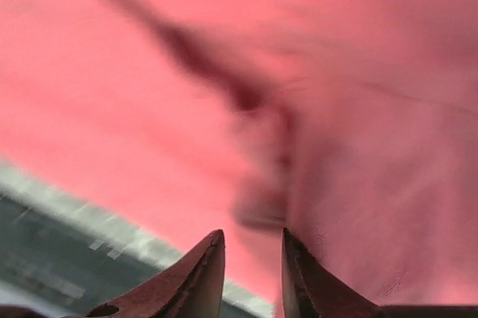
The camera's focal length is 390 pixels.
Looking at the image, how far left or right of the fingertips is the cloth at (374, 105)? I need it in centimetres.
right 3.8 cm
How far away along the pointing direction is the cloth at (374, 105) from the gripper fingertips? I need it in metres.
about 0.012 m
